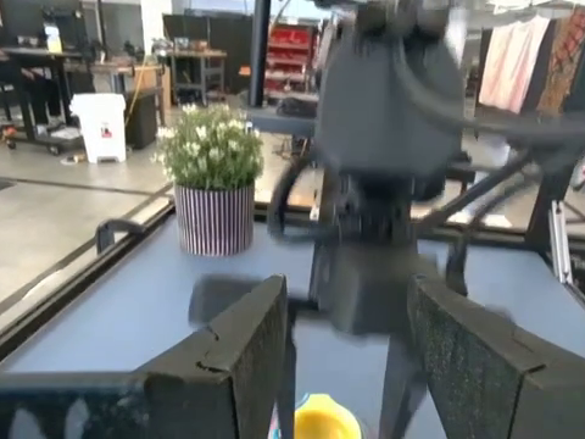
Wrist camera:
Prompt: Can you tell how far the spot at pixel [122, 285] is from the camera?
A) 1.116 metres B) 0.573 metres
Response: B) 0.573 metres

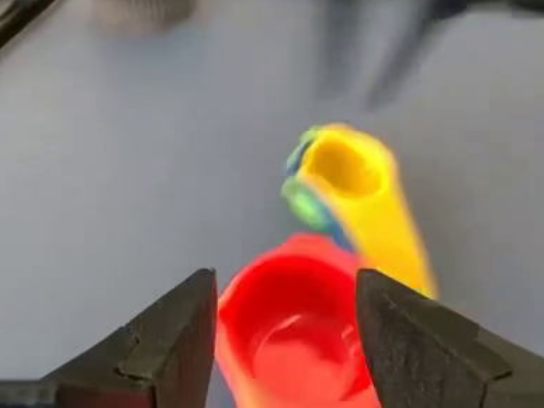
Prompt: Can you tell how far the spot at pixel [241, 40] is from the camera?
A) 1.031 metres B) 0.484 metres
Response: B) 0.484 metres

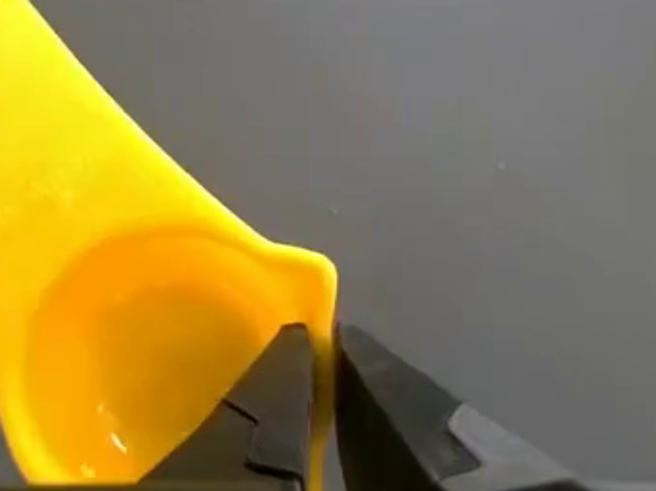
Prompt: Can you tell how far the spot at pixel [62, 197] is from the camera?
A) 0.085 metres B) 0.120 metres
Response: B) 0.120 metres

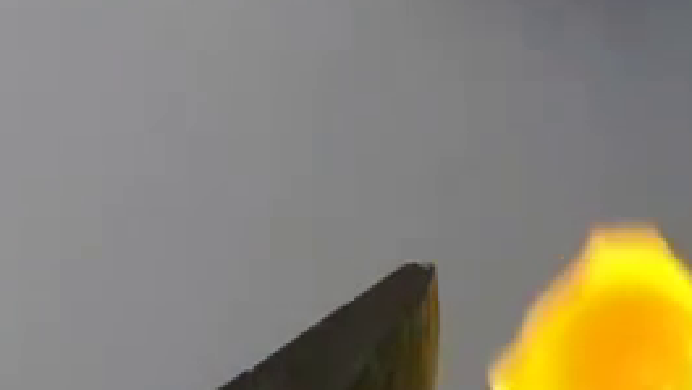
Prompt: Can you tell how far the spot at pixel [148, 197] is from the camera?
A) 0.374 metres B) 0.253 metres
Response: B) 0.253 metres

